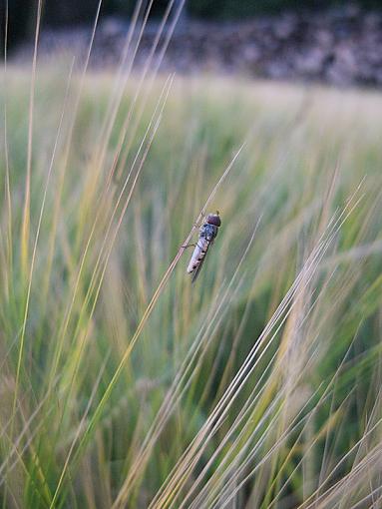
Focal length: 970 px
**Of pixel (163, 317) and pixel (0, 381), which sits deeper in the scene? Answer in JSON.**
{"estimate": "pixel (163, 317)"}

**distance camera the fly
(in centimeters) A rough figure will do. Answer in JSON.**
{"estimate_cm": 14}

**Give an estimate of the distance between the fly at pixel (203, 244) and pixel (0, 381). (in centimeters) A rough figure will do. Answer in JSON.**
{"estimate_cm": 3}

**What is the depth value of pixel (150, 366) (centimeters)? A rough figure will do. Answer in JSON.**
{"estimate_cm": 15}

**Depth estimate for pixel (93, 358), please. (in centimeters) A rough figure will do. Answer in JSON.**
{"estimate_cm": 15}

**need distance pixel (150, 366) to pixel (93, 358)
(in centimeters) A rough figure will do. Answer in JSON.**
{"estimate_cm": 1}

